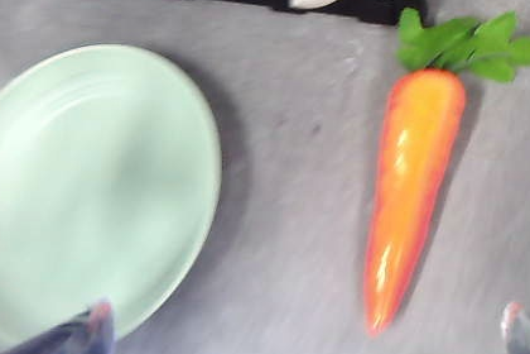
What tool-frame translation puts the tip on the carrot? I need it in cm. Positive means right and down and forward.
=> [6.0, -1.9, 18.4]
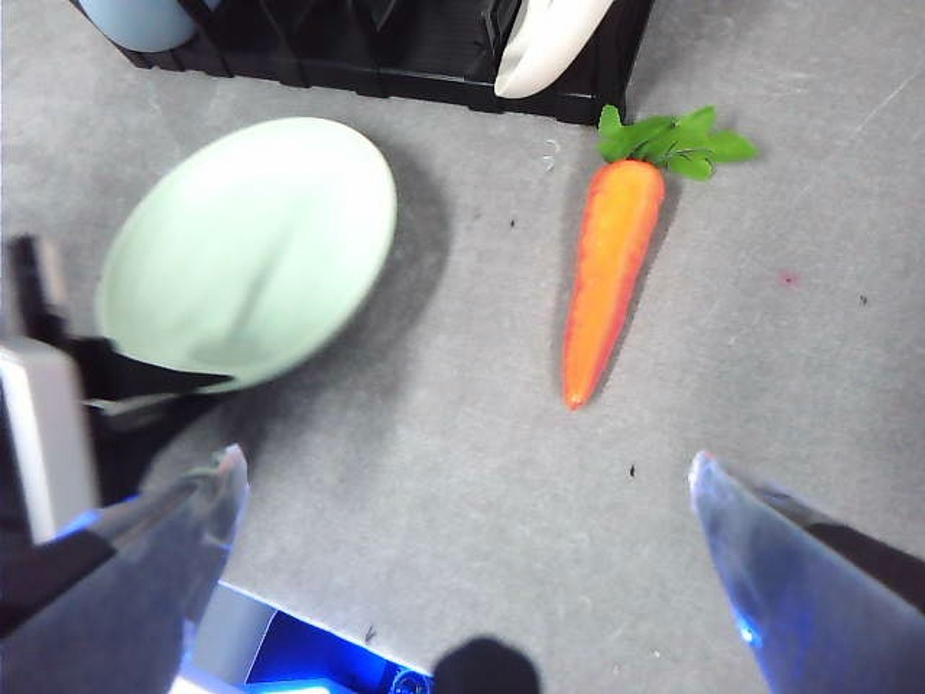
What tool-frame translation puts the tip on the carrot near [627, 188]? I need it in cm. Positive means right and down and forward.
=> [8.3, -2.4, 24.2]
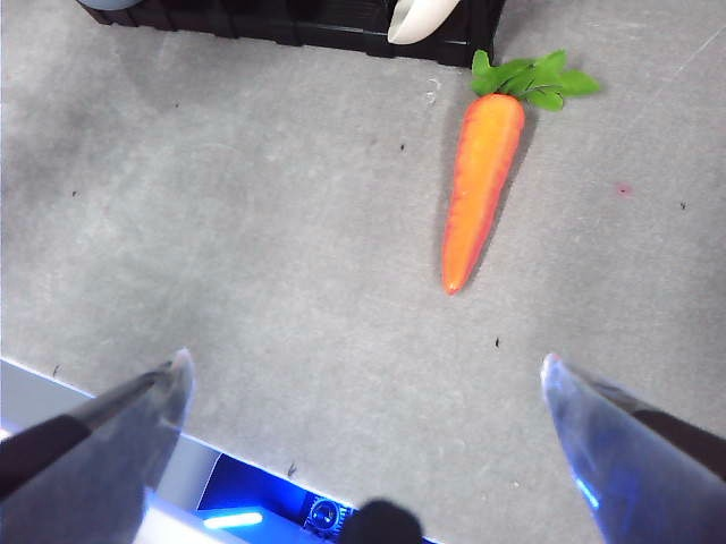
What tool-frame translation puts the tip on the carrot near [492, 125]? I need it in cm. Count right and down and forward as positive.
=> [8.2, -3.9, 24.0]
